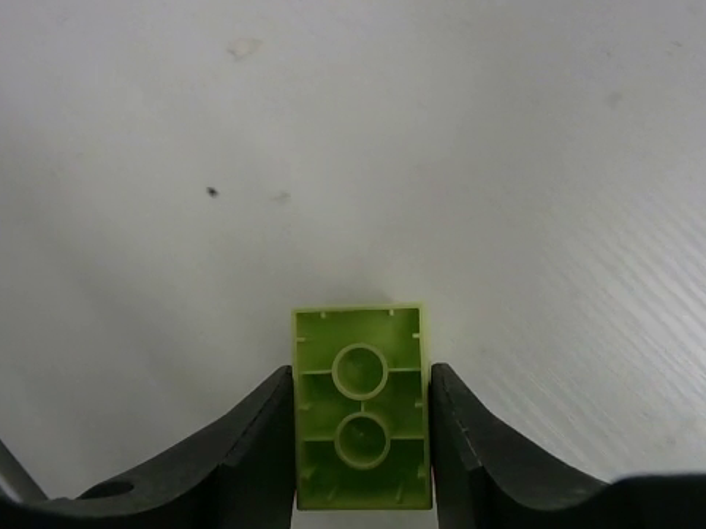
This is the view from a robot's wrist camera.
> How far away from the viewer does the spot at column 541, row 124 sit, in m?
0.153 m
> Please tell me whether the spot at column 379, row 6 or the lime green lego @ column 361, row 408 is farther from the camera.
the spot at column 379, row 6
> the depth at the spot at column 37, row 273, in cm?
18.2 cm
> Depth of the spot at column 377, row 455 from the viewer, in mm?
126 mm
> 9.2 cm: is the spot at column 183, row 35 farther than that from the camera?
yes
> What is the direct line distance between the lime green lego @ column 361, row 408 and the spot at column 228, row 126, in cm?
9.3 cm
